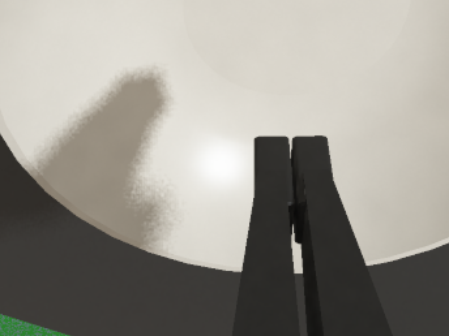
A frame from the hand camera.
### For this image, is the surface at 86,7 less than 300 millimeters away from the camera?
Yes

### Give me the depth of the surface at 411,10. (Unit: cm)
About 18.4 centimeters

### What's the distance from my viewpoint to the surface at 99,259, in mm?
About 301 millimeters

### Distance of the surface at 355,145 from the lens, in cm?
About 21.9 centimeters

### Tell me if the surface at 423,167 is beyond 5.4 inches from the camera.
Yes

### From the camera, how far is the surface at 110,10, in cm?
About 17.3 centimeters

